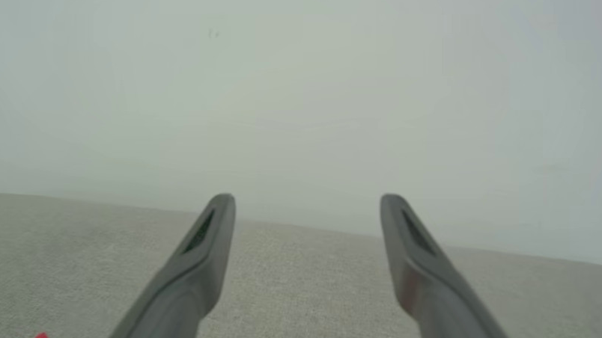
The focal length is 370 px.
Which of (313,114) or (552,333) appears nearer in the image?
(552,333)

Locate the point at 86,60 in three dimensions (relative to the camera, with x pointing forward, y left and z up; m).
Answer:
(0.687, 0.401, 0.202)

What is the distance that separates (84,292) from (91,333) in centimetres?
6.3

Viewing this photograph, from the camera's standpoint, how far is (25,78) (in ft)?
2.407

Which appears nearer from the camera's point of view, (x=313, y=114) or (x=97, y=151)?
(x=313, y=114)

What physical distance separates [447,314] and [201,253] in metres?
0.055

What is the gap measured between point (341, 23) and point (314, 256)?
0.353 m

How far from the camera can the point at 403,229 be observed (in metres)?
0.090

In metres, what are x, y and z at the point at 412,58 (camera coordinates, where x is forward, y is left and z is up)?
(0.552, -0.165, 0.164)

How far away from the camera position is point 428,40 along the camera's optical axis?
1.771ft

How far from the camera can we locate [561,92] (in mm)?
520

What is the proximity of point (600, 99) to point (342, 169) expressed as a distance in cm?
38.5

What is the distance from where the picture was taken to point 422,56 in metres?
0.548

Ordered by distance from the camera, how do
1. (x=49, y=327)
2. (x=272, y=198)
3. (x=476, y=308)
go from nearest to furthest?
(x=476, y=308)
(x=49, y=327)
(x=272, y=198)

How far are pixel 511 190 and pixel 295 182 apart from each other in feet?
1.159

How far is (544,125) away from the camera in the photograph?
0.538m

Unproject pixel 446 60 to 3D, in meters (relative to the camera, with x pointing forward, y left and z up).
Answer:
(0.542, -0.213, 0.158)

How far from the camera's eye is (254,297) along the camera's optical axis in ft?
1.131

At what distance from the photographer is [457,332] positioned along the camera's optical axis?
0.065 m

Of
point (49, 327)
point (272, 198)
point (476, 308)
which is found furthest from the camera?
point (272, 198)

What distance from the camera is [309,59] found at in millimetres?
588

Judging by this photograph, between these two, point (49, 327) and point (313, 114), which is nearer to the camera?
point (49, 327)

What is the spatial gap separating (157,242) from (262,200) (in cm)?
26.8
